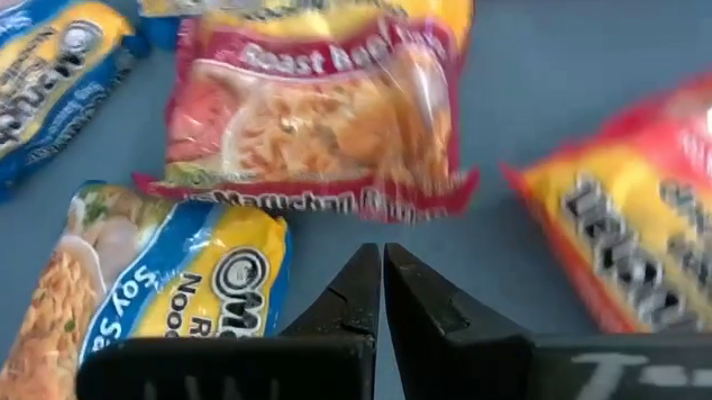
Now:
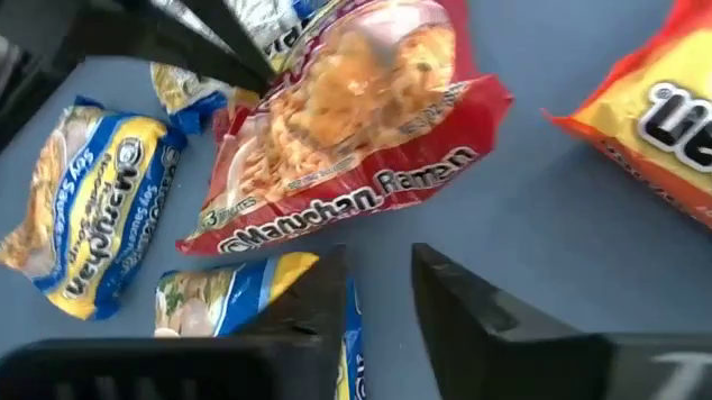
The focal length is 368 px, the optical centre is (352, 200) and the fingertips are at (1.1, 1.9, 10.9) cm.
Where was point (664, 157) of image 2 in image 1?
[569, 229]
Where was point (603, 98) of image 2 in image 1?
[546, 170]
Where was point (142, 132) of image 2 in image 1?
[102, 21]
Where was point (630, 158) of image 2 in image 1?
[547, 221]
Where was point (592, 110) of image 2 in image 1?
[536, 176]
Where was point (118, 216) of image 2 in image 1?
[44, 101]
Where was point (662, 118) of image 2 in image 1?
[579, 200]
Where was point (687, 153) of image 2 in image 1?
[585, 232]
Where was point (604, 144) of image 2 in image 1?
[534, 204]
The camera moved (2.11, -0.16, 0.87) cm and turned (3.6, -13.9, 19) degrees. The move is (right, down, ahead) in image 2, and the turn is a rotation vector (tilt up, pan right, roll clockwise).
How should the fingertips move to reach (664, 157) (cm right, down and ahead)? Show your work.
Match in image 1: (569, 229)
Lens distortion: small
With the camera's turn undone = (569, 229) rotated by (-3.6, 13.9, -19) degrees = (713, 156)
Parallax in x = 713 - 664 = 49 px
Pixels from centre = 713 - 352 = 361 px
Depth = (focal length * move right - pixels from centre * move ahead) / parallax = (368 * 2.11 - 361 * 0.87) / 49 = (776.48 - 314.07) / 49 = 462.41 / 49 = 9.4 cm
Right of the camera = (x - centre x) * depth / focal length = (664 - 352) * 9.4 / 368 = 8.0 cm
Down from the camera = (y - centre y) * depth / focal length = (157 - 200) * 9.4 / 368 = -1.1 cm
Offset = (right, down, depth) - fingertips = (8.0, -1.1, 9.4) - (1.1, 1.9, 10.9) = (6.9, -3.0, -1.5) cm
Would closing now pinch that exact spot? no
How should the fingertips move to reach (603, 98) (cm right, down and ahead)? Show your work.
Match in image 1: (546, 170)
Lens distortion: small
With the camera's turn undone = (546, 170) rotated by (-3.6, 13.9, -19) degrees = (654, 102)
Parallax in x = 654 - 603 = 51 px
Pixels from centre = 654 - 352 = 302 px
Depth = (focal length * move right - pixels from centre * move ahead) / parallax = (368 * 2.11 - 302 * 0.87) / 51 = (776.48 - 262.74) / 51 = 513.74 / 51 = 10.1 cm
Right of the camera = (x - centre x) * depth / focal length = (603 - 352) * 10.1 / 368 = 6.9 cm
Down from the camera = (y - centre y) * depth / focal length = (98 - 200) * 10.1 / 368 = -2.8 cm
Offset = (right, down, depth) - fingertips = (6.9, -2.8, 10.1) - (1.1, 1.9, 10.9) = (5.8, -4.7, -0.8) cm
Would closing now pinch that exact spot? no
